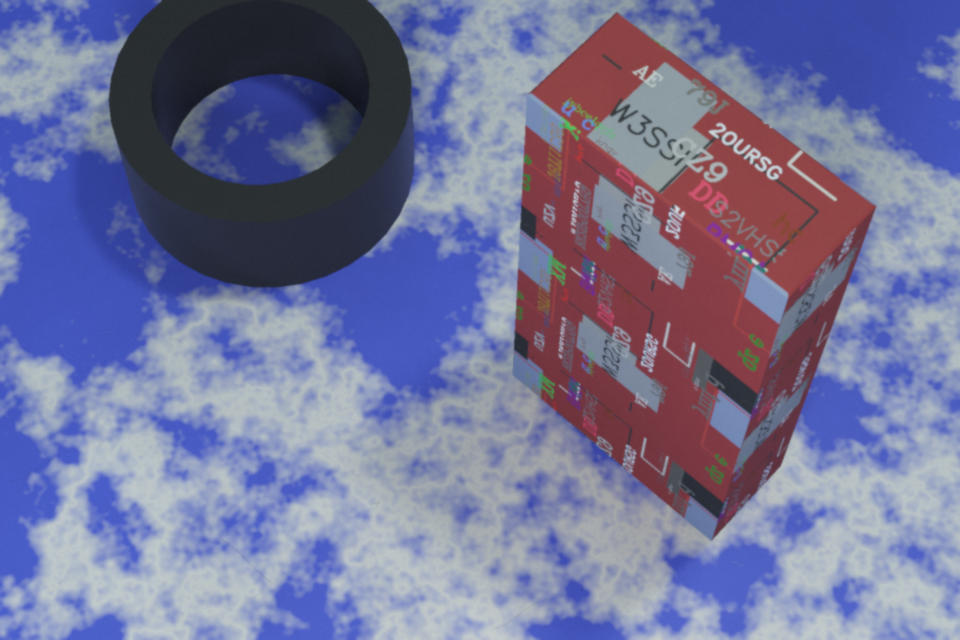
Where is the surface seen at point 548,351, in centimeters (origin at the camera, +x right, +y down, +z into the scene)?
(2.3, 1.0, 67.5)

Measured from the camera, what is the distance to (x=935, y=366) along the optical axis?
2.360 feet

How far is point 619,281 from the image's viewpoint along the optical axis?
23.42 inches

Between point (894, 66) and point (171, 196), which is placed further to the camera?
point (894, 66)

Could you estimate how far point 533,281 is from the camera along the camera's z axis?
64.2cm

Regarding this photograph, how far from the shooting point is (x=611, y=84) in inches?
21.82

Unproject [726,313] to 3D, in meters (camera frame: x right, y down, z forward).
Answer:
(0.067, -0.002, 0.559)

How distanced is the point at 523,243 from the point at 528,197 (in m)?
0.030

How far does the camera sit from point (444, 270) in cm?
73.5

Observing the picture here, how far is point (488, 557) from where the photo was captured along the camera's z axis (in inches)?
27.03

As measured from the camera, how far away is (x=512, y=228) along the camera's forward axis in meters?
0.743

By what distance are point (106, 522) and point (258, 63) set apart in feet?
0.607

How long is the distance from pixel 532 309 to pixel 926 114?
19.8cm

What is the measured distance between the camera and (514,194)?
74.9cm

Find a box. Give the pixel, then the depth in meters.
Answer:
[674,271], 0.564 meters

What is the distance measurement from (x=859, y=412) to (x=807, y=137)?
0.112m

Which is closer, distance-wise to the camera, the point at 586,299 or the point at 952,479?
the point at 586,299

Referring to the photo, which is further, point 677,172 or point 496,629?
point 496,629
